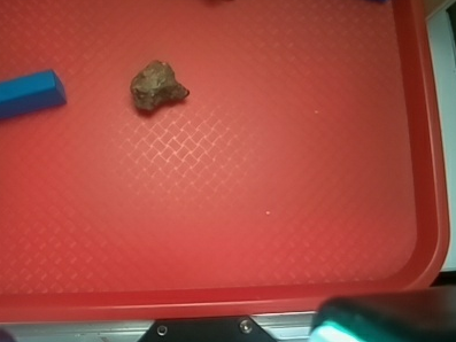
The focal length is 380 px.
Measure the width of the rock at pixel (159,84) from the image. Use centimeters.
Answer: 3.7 cm, roughly.
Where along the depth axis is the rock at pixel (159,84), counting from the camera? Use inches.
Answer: Its depth is about 10.5 in.
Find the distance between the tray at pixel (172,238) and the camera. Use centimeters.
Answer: About 27.9 cm from the camera.
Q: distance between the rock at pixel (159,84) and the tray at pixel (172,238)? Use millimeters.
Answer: About 111 mm, straight-line.
